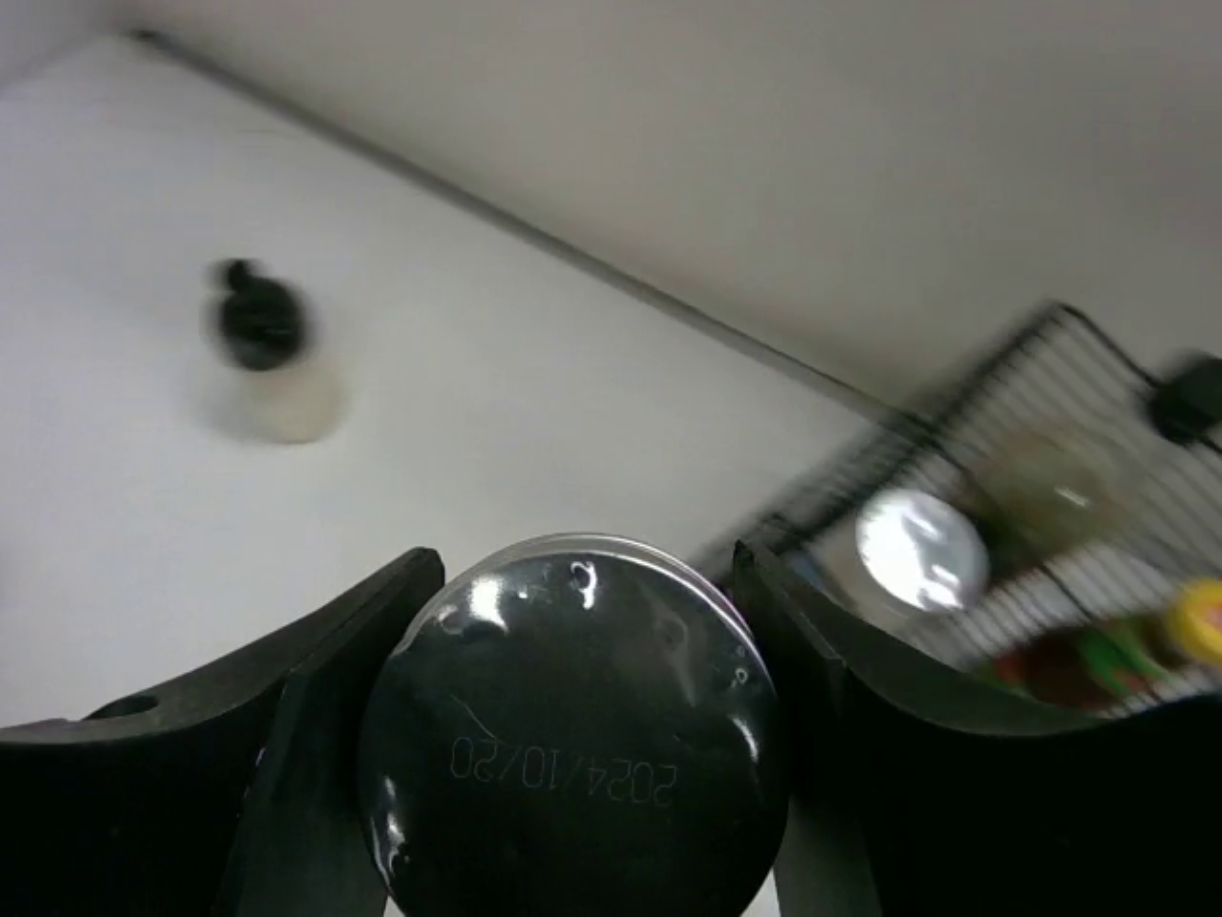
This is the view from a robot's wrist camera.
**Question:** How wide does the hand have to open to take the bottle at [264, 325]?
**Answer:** 5.1 centimetres

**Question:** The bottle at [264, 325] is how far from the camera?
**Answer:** 44.4 centimetres

